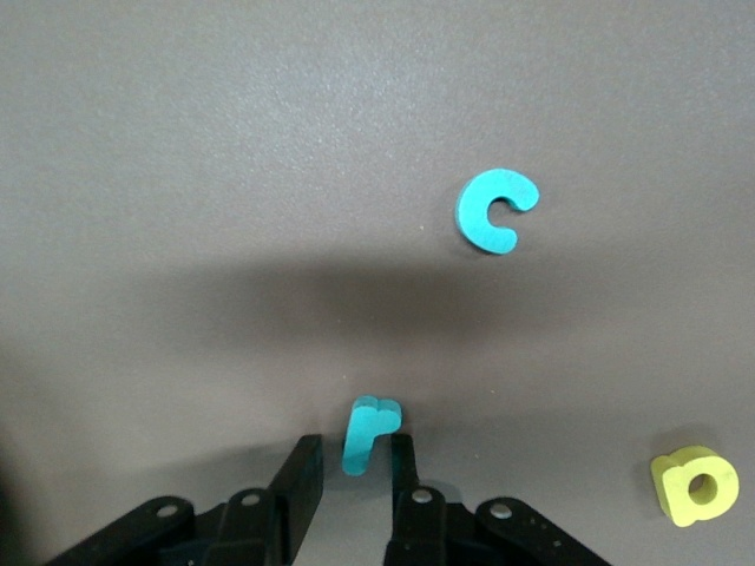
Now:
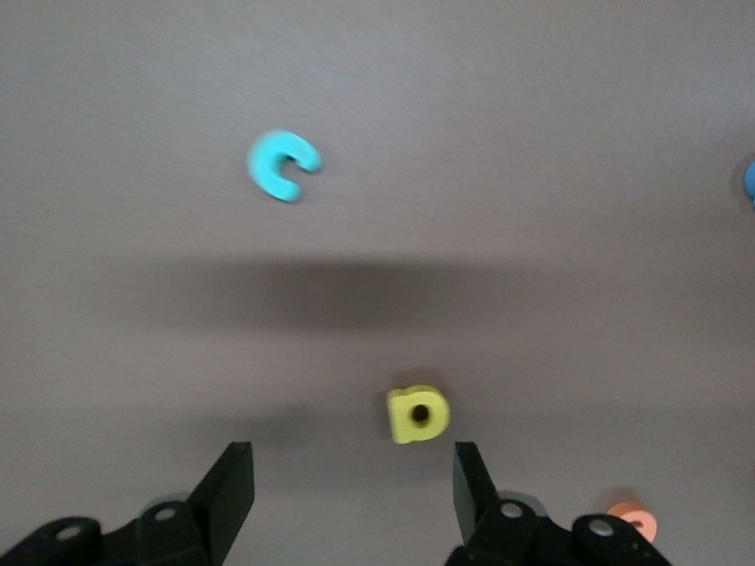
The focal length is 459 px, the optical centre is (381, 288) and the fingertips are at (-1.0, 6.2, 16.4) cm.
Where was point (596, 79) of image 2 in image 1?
out of view
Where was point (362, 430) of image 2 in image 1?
[624, 514]
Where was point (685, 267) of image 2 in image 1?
out of view
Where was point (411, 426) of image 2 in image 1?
[692, 502]
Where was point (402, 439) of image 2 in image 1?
[683, 520]
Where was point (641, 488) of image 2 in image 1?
out of view
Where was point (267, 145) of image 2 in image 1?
[481, 188]
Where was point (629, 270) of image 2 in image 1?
out of view
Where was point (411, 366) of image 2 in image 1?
[676, 423]
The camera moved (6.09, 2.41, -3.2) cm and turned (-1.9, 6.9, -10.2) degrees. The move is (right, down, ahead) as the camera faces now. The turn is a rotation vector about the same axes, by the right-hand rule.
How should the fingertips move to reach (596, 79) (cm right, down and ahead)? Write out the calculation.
Match in image 1: out of view, so can't triangulate
Depth ≈ 18.5 cm
Right of the camera ≈ 8.8 cm
Down from the camera ≈ -8.5 cm
From the fingertips = (right, down, depth) - fingertips = (8.8, -8.5, 18.5) - (-1.0, 6.2, 16.4) = (9.8, -14.7, 2.1) cm
Would the fingertips close on that exact spot? no
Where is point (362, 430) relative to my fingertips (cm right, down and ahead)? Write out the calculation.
Match in image 1: (624, 514)
Lens distortion: small
With the camera's turn undone = (624, 514) rotated by (1.9, -6.9, 10.2) degrees = (515, 517)
Disparity in x = 515 - 362 = 153 px
Pixels from centre = 515 - 381 = 134 px
Depth = (focal length × move right - pixels from centre × move ahead) / disparity = (459 × 6.09 - 134 × (-3.2)) / 153 = (2795.31 - (-428.8)) / 153 = 3224.11 / 153 = 21.1 cm
Right of the camera = (x - centre x) × depth / focal length = (362 - 381) × 21.1 / 459 = -0.9 cm
Down from the camera = (y - centre y) × depth / focal length = (430 - 288) × 21.1 / 459 = 6.5 cm
From the fingertips = (right, down, depth) - fingertips = (-0.9, 6.5, 21.1) - (-1.0, 6.2, 16.4) = (0.1, 0.3, 4.7) cm
Would the fingertips close on that exact spot? no
